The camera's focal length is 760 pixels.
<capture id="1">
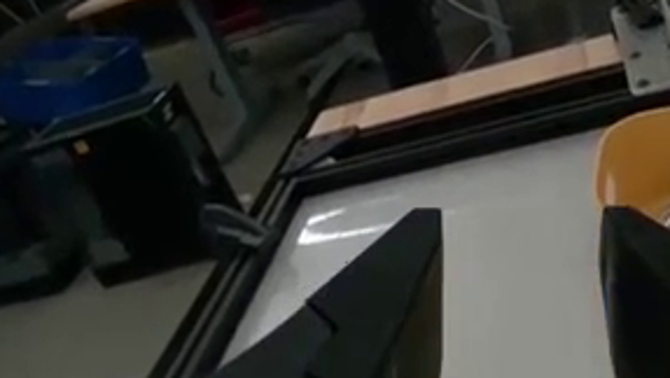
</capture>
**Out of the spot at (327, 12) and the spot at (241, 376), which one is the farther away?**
spot at (327, 12)

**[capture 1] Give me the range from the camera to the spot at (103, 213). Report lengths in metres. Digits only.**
2.55

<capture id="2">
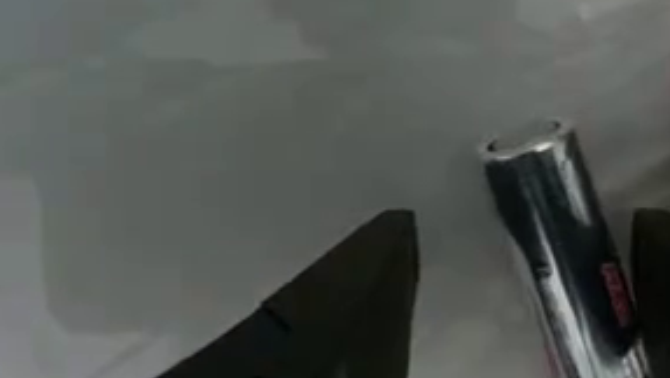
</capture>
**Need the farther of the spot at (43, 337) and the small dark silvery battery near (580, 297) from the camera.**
spot at (43, 337)

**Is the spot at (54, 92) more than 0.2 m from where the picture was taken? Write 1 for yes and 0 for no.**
0

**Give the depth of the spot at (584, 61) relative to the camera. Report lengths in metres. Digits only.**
0.11

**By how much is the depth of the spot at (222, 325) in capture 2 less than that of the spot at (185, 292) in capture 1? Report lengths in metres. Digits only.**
2.28

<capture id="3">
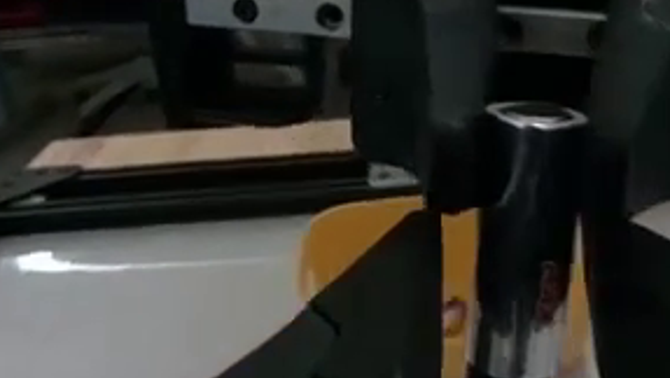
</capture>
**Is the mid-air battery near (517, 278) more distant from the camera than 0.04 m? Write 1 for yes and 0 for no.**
1

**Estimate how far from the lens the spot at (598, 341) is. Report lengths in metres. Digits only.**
0.10

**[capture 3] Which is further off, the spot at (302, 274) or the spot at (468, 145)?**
spot at (302, 274)

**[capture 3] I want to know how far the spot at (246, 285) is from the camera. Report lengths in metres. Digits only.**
0.50

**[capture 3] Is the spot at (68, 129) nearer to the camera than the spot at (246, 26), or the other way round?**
spot at (246, 26)

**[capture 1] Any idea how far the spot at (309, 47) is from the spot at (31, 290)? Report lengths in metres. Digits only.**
1.57

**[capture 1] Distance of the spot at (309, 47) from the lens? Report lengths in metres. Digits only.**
3.60

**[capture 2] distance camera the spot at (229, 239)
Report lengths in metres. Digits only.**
0.12

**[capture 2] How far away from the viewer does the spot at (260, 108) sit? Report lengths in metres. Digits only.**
0.11

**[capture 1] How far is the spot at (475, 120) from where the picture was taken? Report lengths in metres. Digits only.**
0.61

